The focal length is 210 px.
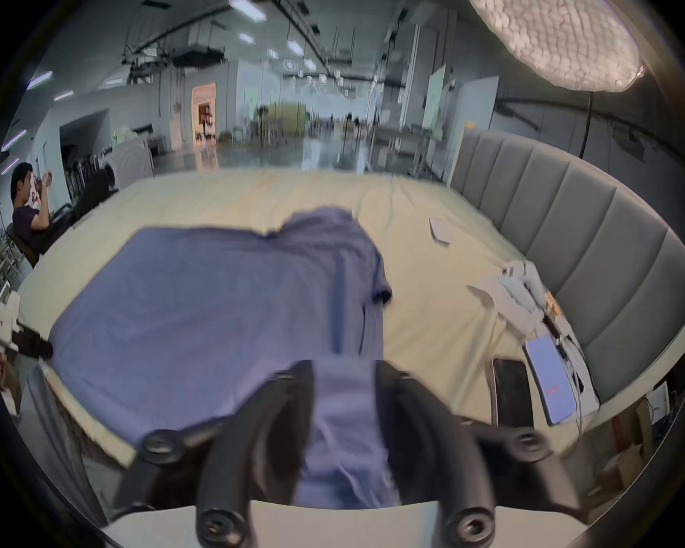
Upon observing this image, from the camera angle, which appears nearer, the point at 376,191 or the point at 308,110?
the point at 376,191

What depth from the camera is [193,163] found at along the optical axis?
132.64 inches

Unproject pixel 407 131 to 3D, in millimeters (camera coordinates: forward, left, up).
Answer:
(2564, -949, 2096)

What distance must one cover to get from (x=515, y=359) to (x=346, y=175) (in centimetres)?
89.1

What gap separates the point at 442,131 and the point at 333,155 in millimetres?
2170

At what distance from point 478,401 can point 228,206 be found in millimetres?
713

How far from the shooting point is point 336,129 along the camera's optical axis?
5483 millimetres

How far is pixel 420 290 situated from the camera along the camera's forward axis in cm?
35.5

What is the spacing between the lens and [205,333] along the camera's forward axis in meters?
0.25

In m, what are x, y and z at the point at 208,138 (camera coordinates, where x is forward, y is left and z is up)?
(5.036, 4.352, 4.373)

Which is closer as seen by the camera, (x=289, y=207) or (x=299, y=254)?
(x=299, y=254)

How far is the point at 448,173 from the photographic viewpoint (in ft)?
9.24

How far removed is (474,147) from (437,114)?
307.0 centimetres

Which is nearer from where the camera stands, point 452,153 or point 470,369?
point 470,369

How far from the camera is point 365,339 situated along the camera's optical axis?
273 mm

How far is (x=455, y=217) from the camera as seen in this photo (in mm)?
630

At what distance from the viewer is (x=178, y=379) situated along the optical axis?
0.616 feet

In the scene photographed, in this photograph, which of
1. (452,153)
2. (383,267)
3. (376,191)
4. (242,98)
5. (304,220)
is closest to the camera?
(383,267)

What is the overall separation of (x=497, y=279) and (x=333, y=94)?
22.916ft

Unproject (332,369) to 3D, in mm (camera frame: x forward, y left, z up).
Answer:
(227, 11, -109)

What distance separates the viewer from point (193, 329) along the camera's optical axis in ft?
0.81

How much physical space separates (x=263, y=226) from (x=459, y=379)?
484 millimetres

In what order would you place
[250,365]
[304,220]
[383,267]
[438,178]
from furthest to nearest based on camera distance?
1. [438,178]
2. [304,220]
3. [383,267]
4. [250,365]
